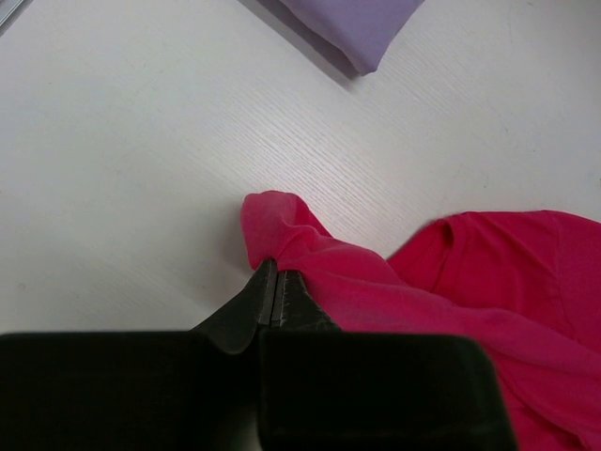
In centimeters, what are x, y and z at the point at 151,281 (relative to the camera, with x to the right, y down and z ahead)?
(-11.5, 4.2, 29.8)

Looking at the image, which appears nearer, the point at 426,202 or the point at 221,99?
the point at 221,99

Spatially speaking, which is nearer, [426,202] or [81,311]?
[81,311]

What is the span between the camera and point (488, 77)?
1.154ft

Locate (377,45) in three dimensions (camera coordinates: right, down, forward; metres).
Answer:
(0.068, -0.146, 0.292)

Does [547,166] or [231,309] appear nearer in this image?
[231,309]

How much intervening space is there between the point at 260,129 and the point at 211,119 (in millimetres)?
41

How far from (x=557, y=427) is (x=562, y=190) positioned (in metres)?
0.22

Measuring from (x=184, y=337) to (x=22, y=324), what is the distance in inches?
12.60

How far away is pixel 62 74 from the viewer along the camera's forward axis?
28.4cm

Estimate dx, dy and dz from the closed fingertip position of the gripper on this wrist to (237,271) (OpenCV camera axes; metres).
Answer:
(-0.042, 0.019, 0.161)

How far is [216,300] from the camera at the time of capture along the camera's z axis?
1.009ft

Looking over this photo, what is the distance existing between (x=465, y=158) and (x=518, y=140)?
2.47 inches

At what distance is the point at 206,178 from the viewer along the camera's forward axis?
0.30m

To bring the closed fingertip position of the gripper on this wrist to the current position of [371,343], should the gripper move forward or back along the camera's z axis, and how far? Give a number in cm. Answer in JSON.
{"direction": "back", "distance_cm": 11.6}

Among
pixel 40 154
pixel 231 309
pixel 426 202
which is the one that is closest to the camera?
pixel 231 309

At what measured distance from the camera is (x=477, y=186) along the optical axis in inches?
13.83

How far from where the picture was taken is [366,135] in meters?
0.33

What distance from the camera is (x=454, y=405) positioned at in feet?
0.10

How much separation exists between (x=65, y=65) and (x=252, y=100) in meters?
0.15

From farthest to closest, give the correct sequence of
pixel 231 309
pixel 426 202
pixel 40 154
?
pixel 426 202 > pixel 40 154 > pixel 231 309

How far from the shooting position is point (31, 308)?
282mm

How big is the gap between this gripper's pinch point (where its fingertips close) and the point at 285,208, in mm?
141

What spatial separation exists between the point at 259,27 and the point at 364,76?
100 mm

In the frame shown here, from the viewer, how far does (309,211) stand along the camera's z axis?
31.3 cm

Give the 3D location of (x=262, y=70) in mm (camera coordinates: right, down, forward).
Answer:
(-26, -134, 312)

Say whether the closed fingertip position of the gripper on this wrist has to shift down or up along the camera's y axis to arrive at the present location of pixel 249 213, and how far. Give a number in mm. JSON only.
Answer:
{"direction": "up", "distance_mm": 28}
